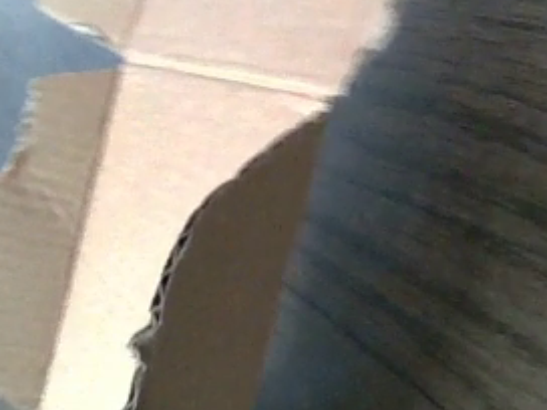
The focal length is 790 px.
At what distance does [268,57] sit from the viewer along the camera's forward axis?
0.14 m

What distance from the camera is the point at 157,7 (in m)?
0.19

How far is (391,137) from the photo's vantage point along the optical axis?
7.70 inches

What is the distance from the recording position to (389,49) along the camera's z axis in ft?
0.66

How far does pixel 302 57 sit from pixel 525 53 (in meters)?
0.06

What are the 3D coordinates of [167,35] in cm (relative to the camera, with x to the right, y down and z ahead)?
(-2.4, -3.9, 18.2)

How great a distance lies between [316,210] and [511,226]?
70 mm

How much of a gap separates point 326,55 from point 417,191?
63 mm

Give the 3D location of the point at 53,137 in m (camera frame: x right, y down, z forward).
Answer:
(-0.056, -0.017, 0.207)

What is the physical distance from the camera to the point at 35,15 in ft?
1.68

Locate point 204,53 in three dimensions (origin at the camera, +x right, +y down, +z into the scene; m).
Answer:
(-0.014, -0.032, 0.167)

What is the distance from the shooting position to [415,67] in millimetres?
191

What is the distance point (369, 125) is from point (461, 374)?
71mm

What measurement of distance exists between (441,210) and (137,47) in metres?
0.08

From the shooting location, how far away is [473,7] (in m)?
0.18

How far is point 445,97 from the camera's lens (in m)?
0.18

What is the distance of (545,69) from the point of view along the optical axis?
0.16 metres
